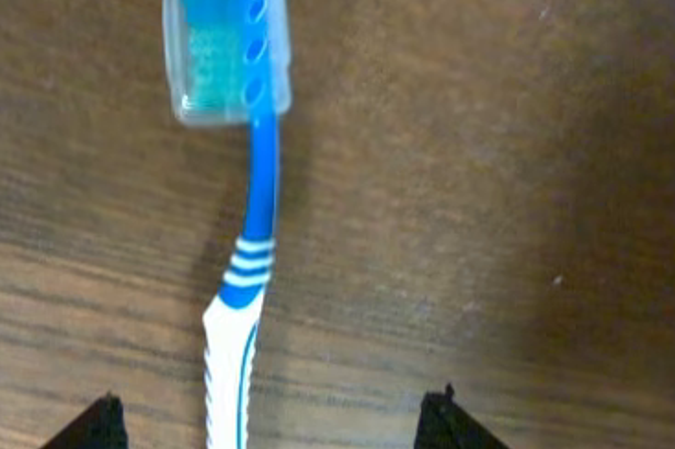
Q1. Quick check: fingertips to the blue toothbrush at (236, 341), along the approach axis, how far?
(a) 1.3 centimetres
(b) 2.2 centimetres
(c) 3.5 centimetres
(d) 0.8 centimetres
A1. c

Q2. Side offset from my fingertips to the blue toothbrush at (236, 341)?
A2. Left by 0.8 centimetres.

